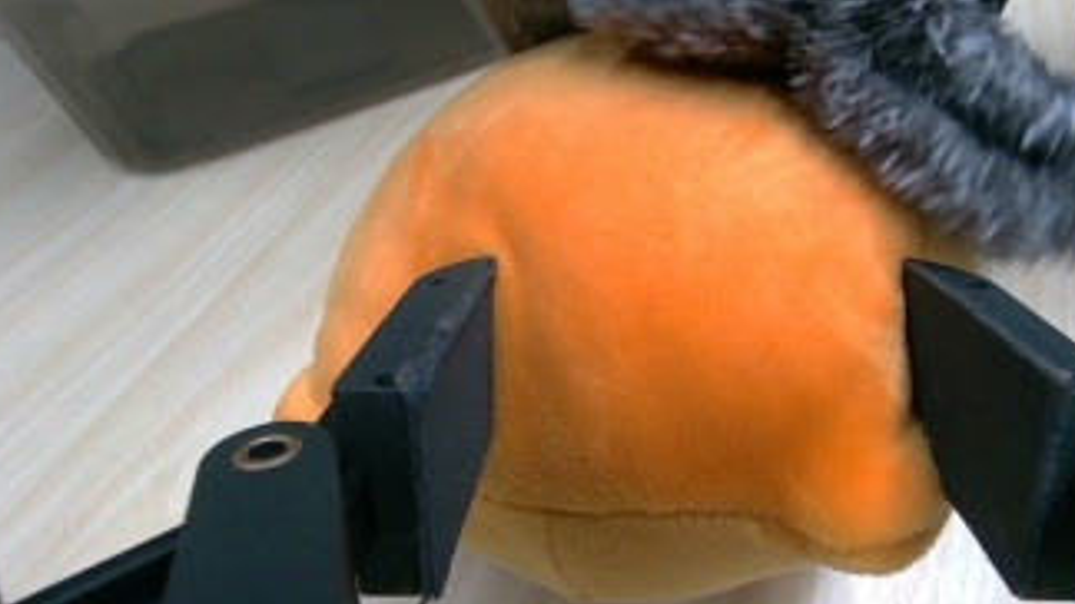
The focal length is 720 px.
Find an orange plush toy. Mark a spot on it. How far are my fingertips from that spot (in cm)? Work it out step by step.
Where the fingertips would meet: pixel (699, 303), depth ≈ 11.2 cm
Orange plush toy: pixel (708, 459), depth ≈ 8.9 cm
Ahead = object depth - fingertip depth = 8.9 - 11.2 = -2.3 cm
Right of the fingertips ≈ -0.1 cm
Down from the fingertips ≈ 1.8 cm
Total distance = √(ahead² + right² + down²) = √((-2.3)² + (-0.1)² + 1.8²) = 2.9 cm
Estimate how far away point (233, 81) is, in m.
0.268
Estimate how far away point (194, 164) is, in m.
0.281
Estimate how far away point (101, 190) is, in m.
0.272
